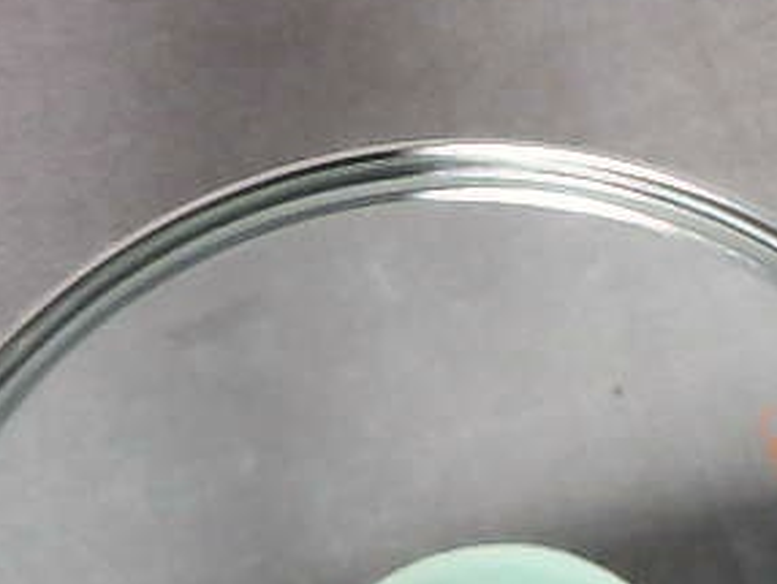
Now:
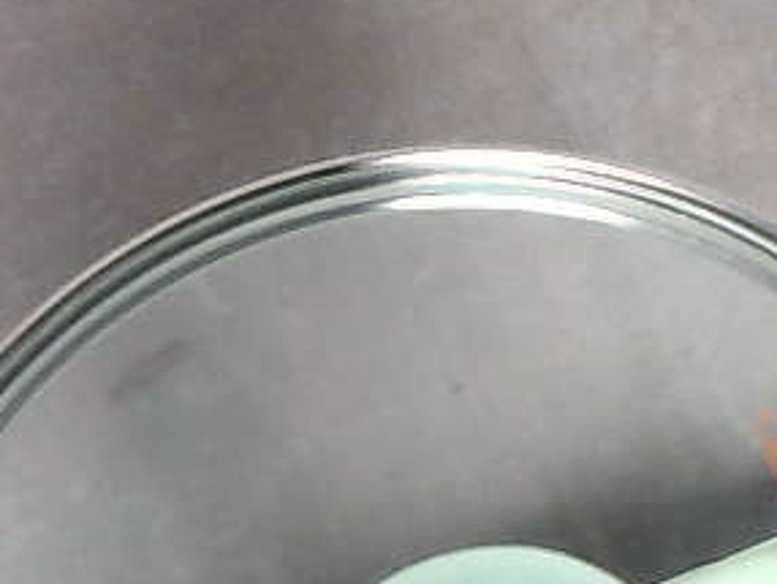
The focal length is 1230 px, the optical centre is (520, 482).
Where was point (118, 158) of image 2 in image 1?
[306, 141]
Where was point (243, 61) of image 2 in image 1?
[431, 54]
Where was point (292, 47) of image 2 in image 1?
[479, 44]
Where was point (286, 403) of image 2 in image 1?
[455, 392]
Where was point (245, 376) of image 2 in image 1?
[417, 362]
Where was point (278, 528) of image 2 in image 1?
[440, 514]
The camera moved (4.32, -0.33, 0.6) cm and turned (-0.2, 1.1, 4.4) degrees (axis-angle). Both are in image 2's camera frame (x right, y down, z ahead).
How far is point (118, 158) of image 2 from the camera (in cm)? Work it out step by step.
Same point in image 1: (306, 141)
Lens distortion: small
Corrected for the turn = (306, 141) rotated by (0.2, -1.1, -4.4) degrees = (256, 154)
Parallax in x = 256 - 118 = 138 px
Pixels from centre = 256 - 520 = -264 px
Depth = (focal length * move right - pixels from centre * move ahead) / parallax = (1230 * 4.32 - (-264) * 0.6) / 138 = (5313.6 - (-158.4)) / 138 = 5472 / 138 = 39.7 cm
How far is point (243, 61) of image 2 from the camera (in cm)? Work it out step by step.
Same point in image 1: (431, 54)
Lens distortion: small
Corrected for the turn = (431, 54) rotated by (0.2, -1.1, -4.4) degrees = (374, 57)
Parallax in x = 374 - 243 = 131 px
Pixels from centre = 374 - 520 = -146 px
Depth = (focal length * move right - pixels from centre * move ahead) / parallax = (1230 * 4.32 - (-146) * 0.6) / 131 = (5313.6 - (-87.6)) / 131 = 5401.2 / 131 = 41.2 cm
